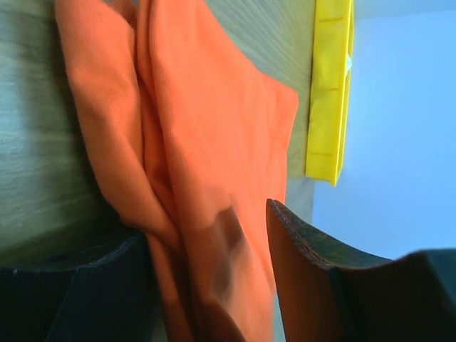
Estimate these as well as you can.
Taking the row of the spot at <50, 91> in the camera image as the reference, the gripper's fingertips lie below it.
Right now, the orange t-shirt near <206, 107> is 5 cm from the gripper tips.
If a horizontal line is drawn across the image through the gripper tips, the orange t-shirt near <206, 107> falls above it.
